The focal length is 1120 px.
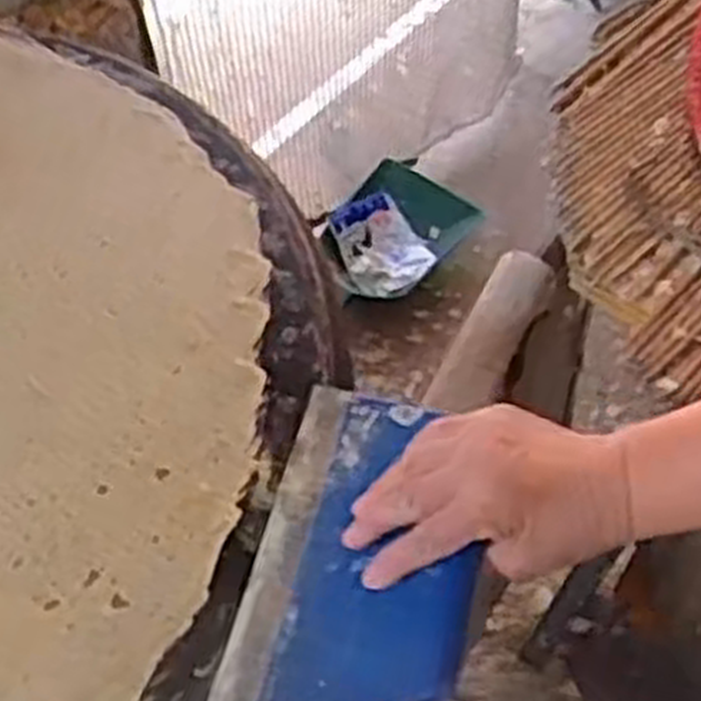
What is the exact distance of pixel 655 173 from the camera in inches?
32.95

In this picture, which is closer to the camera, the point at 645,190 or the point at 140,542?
the point at 140,542

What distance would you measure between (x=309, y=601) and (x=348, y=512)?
0.159 feet

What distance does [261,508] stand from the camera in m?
0.621

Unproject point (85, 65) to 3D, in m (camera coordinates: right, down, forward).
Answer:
(-0.191, -0.206, 0.800)

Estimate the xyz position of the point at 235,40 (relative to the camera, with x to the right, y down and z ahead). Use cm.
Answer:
(-14.2, -38.1, 135.4)

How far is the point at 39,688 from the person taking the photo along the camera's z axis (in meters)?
0.567

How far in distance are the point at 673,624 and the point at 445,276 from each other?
626mm

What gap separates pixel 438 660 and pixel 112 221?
0.352m

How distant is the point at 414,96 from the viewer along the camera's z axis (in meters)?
1.653

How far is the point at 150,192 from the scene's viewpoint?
2.393 feet

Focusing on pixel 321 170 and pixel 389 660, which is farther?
pixel 321 170

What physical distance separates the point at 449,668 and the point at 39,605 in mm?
212

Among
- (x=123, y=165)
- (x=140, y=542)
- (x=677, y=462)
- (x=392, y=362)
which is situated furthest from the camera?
(x=392, y=362)

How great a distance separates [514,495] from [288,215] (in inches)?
11.40

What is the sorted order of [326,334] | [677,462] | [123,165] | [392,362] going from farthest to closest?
[392,362], [123,165], [326,334], [677,462]

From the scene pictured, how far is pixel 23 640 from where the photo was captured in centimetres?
57.9

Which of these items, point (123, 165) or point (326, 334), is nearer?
point (326, 334)

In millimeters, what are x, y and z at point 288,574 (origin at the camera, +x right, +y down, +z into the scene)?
(-31, 113, 591)

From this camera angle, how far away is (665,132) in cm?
86.1

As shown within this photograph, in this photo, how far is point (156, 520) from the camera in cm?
61.4

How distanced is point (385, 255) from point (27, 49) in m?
0.834

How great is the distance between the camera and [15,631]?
1.905 feet
